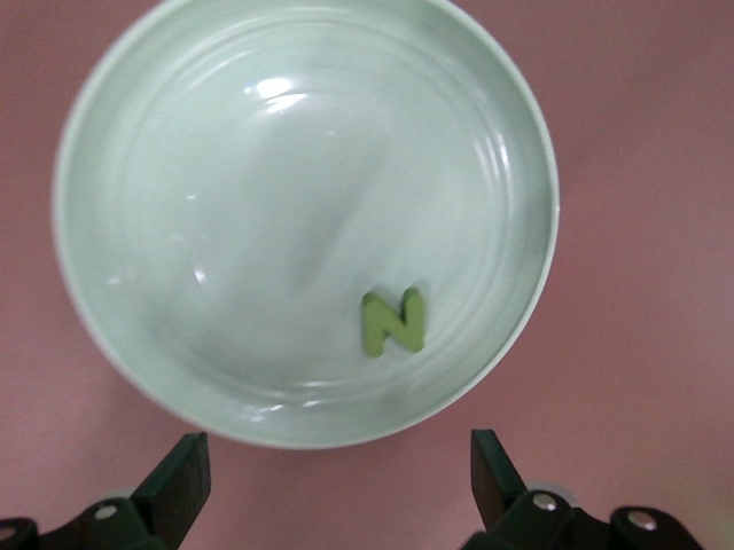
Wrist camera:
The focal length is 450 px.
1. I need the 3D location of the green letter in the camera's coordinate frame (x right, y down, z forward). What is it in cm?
(0.6, 2.1, 21.2)
